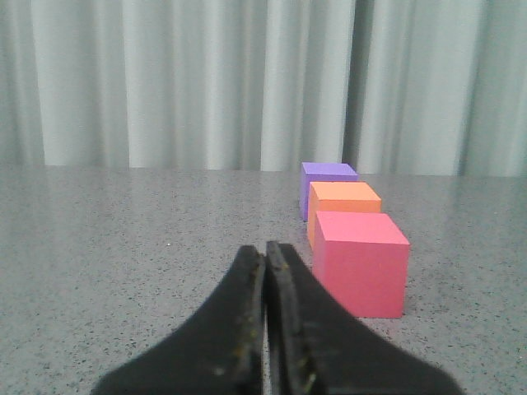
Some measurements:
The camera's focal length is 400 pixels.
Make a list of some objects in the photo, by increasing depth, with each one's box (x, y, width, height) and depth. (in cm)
1. red block: [313, 211, 97, 107], 28.8 cm
2. orange block: [307, 182, 74, 67], 38.1 cm
3. purple block: [300, 162, 59, 59], 48.2 cm
4. white curtain: [0, 0, 527, 175], 73.1 cm

